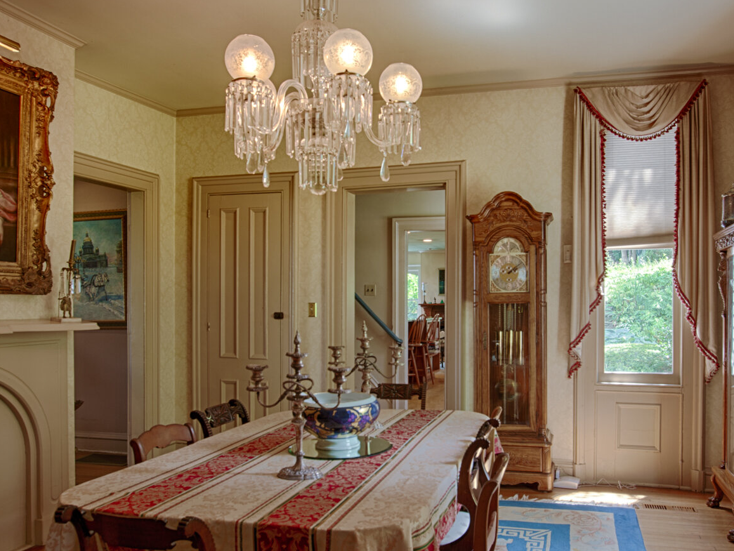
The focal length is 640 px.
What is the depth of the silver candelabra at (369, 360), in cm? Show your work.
Edge pixels: (366, 323), (366, 392)
Actual span: about 31.6 cm
Span in pixels = 392 - 323 = 69 px
Distance from the camera = focal length * actual span / span in pixels = 640 * 31.6 / 69 = 293.1 cm
